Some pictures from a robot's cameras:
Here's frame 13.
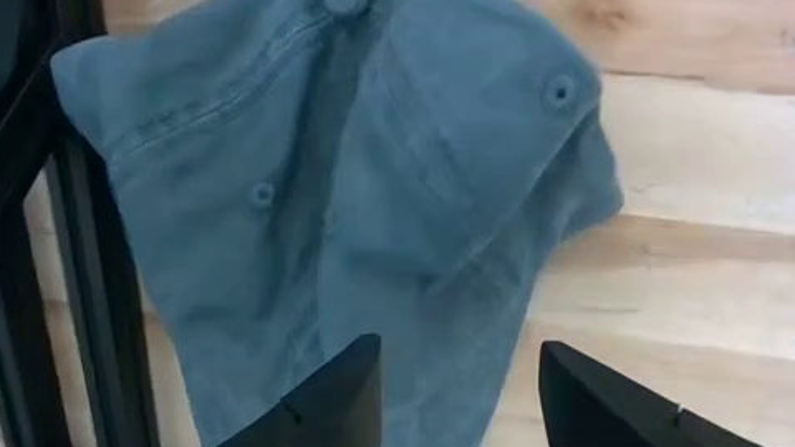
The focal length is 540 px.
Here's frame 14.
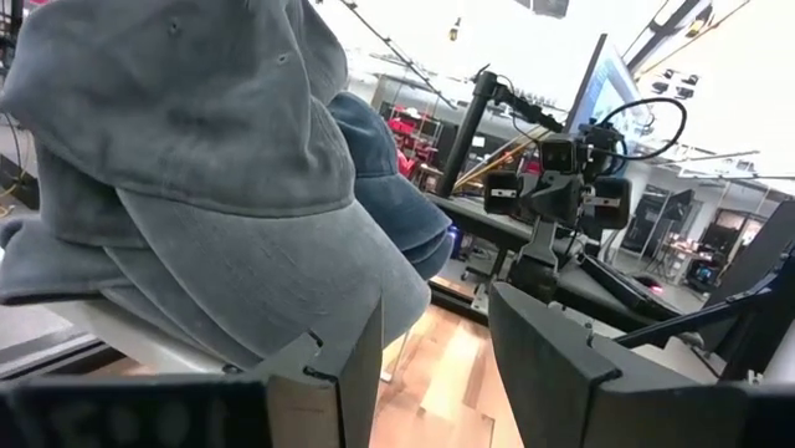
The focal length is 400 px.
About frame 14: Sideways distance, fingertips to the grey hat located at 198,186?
4.1 in left

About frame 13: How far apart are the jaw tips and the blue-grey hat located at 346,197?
about 2.9 in

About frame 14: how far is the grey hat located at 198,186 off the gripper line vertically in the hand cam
0.4 in up

